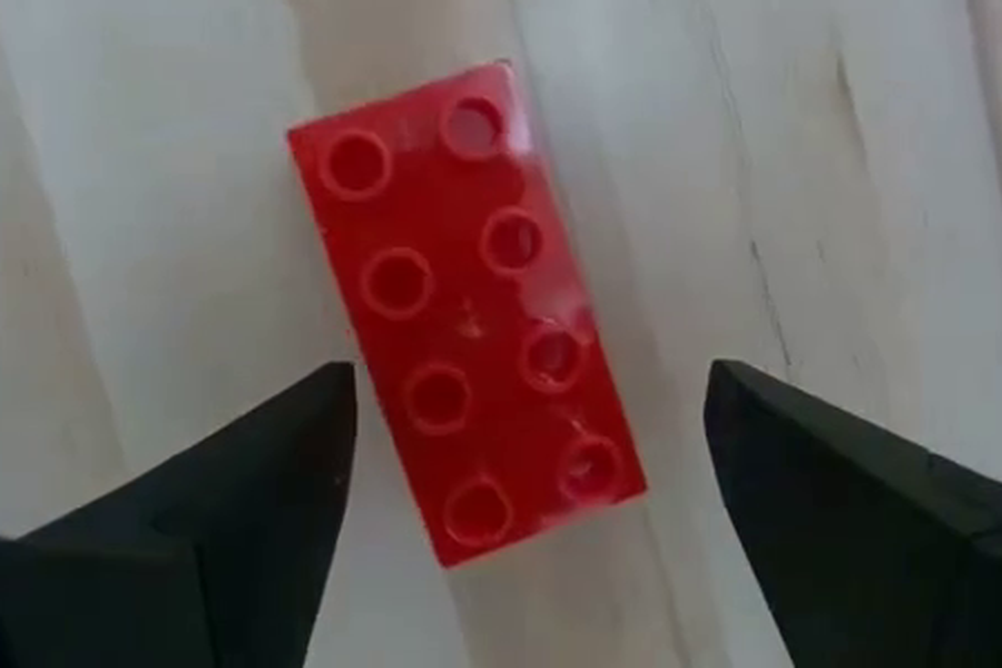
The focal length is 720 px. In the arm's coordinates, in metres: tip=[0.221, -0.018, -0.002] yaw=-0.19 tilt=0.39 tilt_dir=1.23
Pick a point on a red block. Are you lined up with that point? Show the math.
Red block: at (468, 315)
Spot straight below the gripper: (536, 392)
Gap right in the image ~ -0.012 m
Gap up in the image ~ 0.013 m
Image right, in the arm's axes = (cos(yaw), sin(yaw)) = (cos(-0.19), sin(-0.19)) = (0.982, -0.189)
Image up, in the arm's axes = (-sin(yaw), cos(yaw)) = (0.189, 0.982)
Move = gap right * image right + gap up * image up = -0.012 * (0.982, -0.189) + 0.013 * (0.189, 0.982) = (-0.009, 0.015) m
New position = tip + move = (0.221, -0.018) + (-0.009, 0.015) = (0.212, -0.003) m
Distance to move = sqrt((-0.009)**2 + 0.015**2) = 0.017 m
Lined up (within 0.02 m)? 0.017 < 0.02, so yes
